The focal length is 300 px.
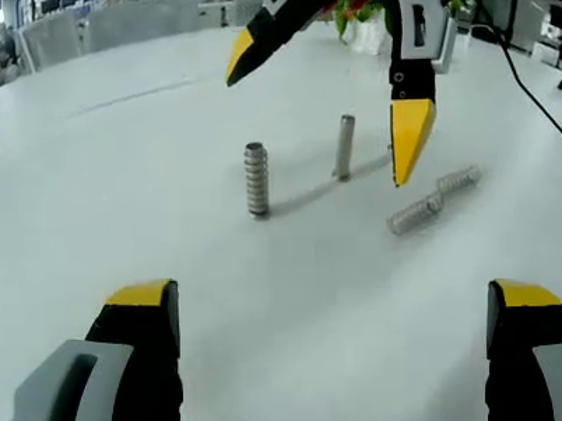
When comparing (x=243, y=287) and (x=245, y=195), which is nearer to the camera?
(x=243, y=287)

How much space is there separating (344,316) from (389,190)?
5.14 inches

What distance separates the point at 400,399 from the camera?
12.3cm

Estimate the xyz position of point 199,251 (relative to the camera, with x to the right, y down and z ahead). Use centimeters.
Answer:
(-5.8, 3.0, 20.5)

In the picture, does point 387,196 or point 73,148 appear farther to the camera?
point 73,148

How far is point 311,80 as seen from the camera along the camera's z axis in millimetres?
473

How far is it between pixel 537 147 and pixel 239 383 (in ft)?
1.500

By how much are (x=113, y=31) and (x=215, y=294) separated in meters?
1.092

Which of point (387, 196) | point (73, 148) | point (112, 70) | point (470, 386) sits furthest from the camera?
point (112, 70)

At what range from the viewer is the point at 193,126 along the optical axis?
0.346 meters

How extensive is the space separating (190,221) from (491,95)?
0.594 meters

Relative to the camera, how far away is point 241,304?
0.573 feet

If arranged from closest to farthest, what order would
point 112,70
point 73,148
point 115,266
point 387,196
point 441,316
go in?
point 441,316
point 115,266
point 387,196
point 73,148
point 112,70

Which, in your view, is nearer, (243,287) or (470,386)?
(470,386)

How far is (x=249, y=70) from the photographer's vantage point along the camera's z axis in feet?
0.717

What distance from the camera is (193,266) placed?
0.195 metres

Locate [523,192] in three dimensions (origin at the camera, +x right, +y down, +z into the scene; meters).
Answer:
(0.250, -0.007, 0.233)

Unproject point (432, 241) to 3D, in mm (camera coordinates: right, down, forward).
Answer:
(112, 27, 202)

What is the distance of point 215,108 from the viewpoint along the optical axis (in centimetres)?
38.6

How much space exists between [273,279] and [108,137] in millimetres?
294

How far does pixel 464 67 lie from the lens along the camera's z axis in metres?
0.623

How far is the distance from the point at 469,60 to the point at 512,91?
29.5 centimetres

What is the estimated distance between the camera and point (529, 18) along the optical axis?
10.213 ft
